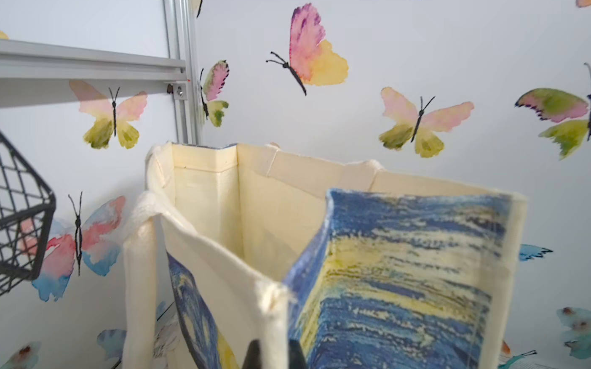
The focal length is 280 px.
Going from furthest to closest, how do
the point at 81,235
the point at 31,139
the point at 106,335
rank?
the point at 106,335
the point at 81,235
the point at 31,139

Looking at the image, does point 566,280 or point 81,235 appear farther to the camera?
point 566,280

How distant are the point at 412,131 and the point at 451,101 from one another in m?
0.058

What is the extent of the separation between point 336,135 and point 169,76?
0.276 metres

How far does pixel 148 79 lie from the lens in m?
0.387

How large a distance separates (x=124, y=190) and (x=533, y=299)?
641mm

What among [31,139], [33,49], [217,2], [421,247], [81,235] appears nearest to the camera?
[421,247]

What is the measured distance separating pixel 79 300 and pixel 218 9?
44.4cm

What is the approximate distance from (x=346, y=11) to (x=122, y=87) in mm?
325

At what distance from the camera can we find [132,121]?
1.284 ft

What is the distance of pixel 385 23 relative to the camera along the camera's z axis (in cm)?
40.3

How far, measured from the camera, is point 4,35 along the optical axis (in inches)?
9.21

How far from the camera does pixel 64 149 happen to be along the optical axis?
302 millimetres

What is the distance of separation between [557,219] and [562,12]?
0.248 meters

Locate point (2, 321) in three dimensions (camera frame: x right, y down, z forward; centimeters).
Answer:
(-30.0, 13.1, 25.8)

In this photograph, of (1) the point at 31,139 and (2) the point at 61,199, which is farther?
(2) the point at 61,199

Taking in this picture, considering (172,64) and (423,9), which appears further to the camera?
(172,64)

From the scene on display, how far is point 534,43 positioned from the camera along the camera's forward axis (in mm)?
376

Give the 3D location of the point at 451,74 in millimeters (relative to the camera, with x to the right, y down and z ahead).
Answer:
(205, -138, 405)

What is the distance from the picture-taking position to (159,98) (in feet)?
1.444

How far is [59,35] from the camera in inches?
11.06

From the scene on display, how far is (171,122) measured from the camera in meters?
0.474

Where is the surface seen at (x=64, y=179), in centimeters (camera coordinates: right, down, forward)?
(-26.9, -0.6, 30.4)
